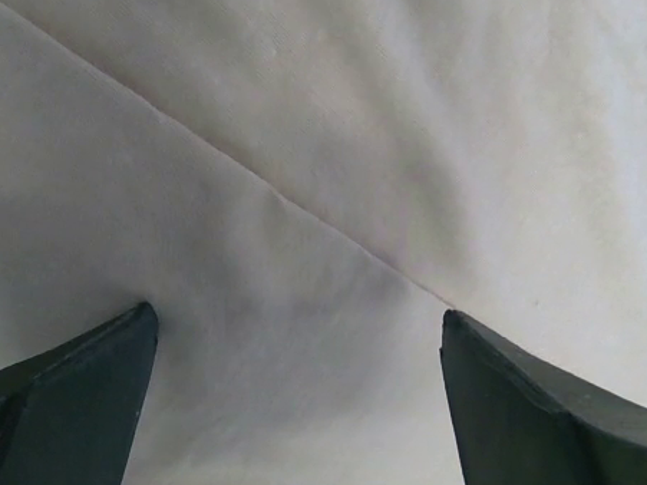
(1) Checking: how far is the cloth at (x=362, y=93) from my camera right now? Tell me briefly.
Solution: Close to 15.1 cm.
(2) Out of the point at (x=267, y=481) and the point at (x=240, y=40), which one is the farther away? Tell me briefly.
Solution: The more distant is the point at (x=267, y=481).
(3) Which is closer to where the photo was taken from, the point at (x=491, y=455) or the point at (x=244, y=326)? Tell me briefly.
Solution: The point at (x=491, y=455) is closer to the camera.
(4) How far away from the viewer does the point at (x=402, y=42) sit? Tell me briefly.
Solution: 15.0 cm from the camera.
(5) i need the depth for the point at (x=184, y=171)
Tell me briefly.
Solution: About 13.9 cm from the camera.
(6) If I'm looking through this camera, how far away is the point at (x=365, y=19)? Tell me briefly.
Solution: About 14.4 cm from the camera.
